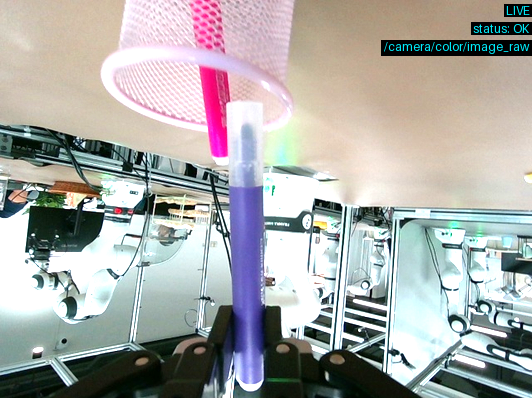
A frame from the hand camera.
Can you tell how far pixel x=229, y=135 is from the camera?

Around 5 in

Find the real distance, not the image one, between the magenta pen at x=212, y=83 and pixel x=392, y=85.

Around 9 in

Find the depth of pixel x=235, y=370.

Around 6 in

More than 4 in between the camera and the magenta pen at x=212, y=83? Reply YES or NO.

YES

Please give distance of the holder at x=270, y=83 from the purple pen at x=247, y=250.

Around 3 in

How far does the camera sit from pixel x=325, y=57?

Around 11 in

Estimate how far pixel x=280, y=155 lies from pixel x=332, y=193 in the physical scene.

Around 19 in

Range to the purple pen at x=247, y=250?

Around 6 in

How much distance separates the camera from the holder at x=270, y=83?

Around 5 in

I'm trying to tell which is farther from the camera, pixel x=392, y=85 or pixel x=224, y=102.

Pixel x=392, y=85

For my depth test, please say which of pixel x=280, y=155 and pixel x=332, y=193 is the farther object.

Pixel x=332, y=193

